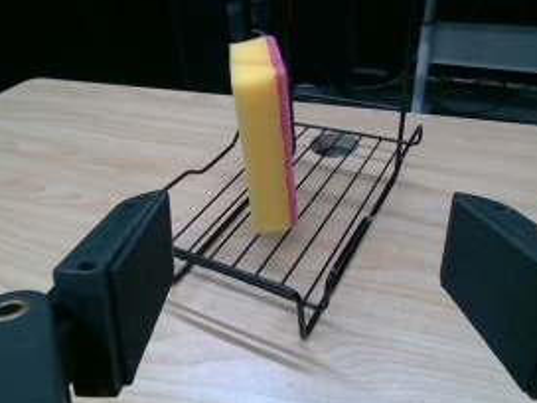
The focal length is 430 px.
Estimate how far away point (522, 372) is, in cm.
7.5
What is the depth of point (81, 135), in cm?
52.2
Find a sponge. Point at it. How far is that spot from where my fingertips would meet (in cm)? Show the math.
Where the fingertips would meet: at (307, 230), depth ≈ 11.2 cm
Sponge: at (257, 72), depth ≈ 23.5 cm
Ahead = object depth − fingertip depth = 23.5 − 11.2 = 12.3 cm
Right of the fingertips ≈ -1.8 cm
Down from the fingertips ≈ -7.9 cm
Distance = √(ahead² + right² + down²) = √(12.3² + (-1.8)² + (-7.9)²) = 14.7 cm
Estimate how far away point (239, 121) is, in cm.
24.7
